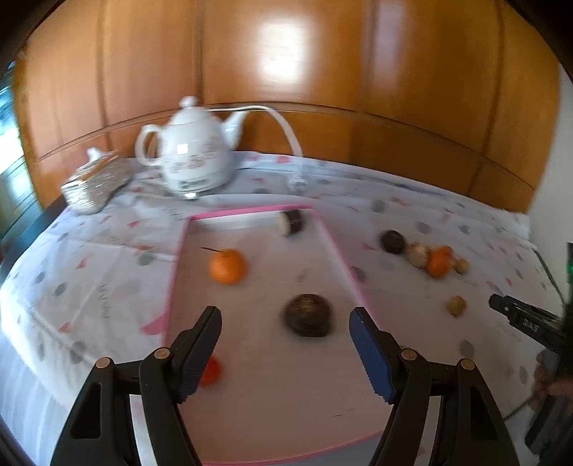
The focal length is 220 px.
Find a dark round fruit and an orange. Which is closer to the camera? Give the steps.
Dark round fruit: pixel (393, 241), depth ≈ 29.4 cm
Orange: pixel (227, 266), depth ≈ 22.3 cm
Comparison: 22.3 < 29.4
Answer: orange
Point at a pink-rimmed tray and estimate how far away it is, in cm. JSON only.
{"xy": [289, 397], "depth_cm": 15.3}
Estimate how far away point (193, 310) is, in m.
0.211
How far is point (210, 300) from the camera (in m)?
0.222
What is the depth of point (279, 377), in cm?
16.7
